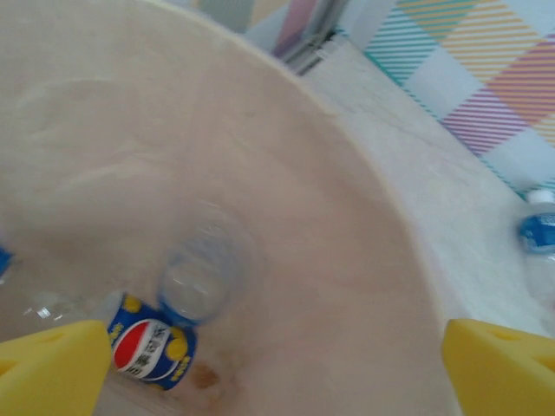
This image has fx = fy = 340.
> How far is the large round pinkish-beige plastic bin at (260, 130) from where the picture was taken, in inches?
Somewhere near 6.1 inches.
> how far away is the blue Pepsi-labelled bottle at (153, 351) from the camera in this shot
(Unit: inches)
Approximately 10.4 inches.
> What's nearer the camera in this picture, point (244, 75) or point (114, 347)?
Point (244, 75) sits closer.
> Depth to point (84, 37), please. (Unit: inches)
Its depth is about 5.2 inches.
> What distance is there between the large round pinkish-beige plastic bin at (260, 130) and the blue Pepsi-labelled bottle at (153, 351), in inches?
8.0 inches or so.
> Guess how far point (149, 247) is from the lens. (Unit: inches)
Its depth is about 11.5 inches.
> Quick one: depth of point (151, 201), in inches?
Its depth is about 10.0 inches.
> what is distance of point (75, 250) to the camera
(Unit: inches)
The depth is 10.4 inches.
